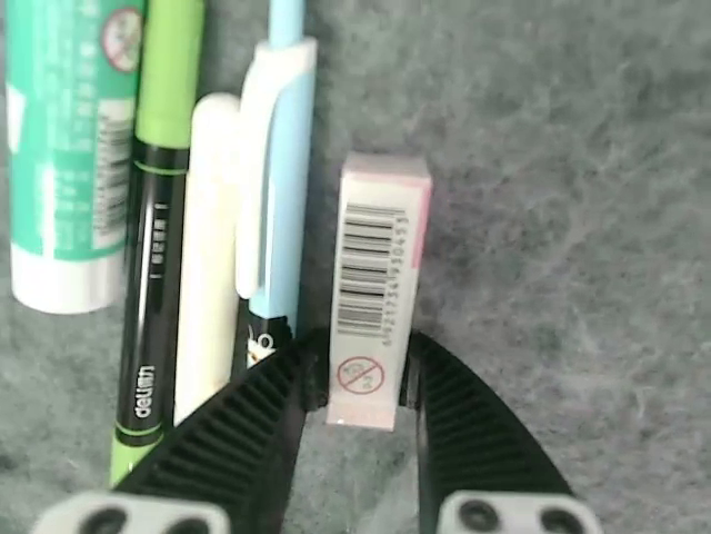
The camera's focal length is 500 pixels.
depth at pixel (404, 415): 5.0 inches
pixel (469, 346) observed depth: 4.6 inches
camera depth of pixel (111, 365): 4.9 inches
pixel (457, 503)/pixel (513, 172) closer to camera: Pixel (457, 503)
distance from pixel (111, 365) to pixel (538, 316): 4.0 inches
pixel (538, 316) camera range: 4.5 inches
distance from camera to pixel (640, 371): 4.7 inches
